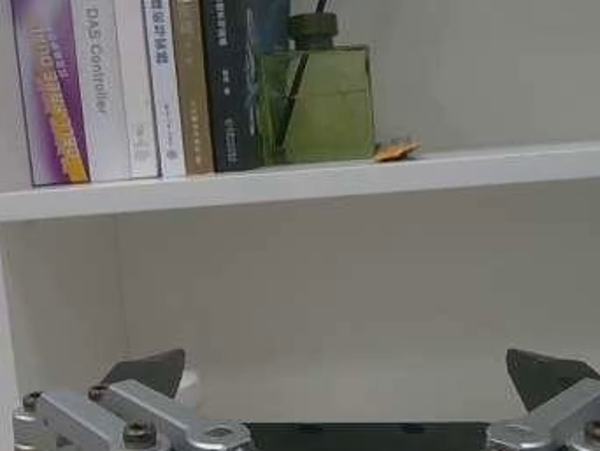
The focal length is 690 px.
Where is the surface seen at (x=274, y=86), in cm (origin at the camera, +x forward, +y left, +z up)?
(54.6, 2.0, 11.0)

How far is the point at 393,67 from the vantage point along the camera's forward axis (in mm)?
660

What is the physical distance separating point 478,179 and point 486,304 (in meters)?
0.28

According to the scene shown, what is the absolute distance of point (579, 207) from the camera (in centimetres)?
66.9

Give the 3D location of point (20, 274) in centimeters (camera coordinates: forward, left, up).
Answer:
(47.9, 19.3, -3.4)

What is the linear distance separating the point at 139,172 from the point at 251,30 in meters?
0.14

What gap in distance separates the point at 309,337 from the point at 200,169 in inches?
10.60

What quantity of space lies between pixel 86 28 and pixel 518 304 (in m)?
0.47

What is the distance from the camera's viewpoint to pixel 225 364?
706 millimetres

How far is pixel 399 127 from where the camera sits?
66.7cm

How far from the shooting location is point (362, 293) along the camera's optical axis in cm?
69.0

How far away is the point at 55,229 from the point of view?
544 millimetres

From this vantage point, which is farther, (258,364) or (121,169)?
(258,364)

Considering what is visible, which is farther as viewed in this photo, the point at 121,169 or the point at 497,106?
the point at 497,106

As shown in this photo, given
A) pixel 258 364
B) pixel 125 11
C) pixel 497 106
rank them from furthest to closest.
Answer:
pixel 258 364
pixel 497 106
pixel 125 11

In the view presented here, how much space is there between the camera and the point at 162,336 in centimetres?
70.3

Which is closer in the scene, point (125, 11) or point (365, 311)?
point (125, 11)

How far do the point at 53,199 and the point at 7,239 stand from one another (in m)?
0.05

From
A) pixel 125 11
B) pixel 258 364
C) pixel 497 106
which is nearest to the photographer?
pixel 125 11

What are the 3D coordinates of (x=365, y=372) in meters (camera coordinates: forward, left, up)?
(0.701, -0.066, -0.148)

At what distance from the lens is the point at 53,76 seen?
49.5cm

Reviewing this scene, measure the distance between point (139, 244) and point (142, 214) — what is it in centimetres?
3.0

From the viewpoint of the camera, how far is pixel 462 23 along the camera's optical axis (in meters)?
0.65
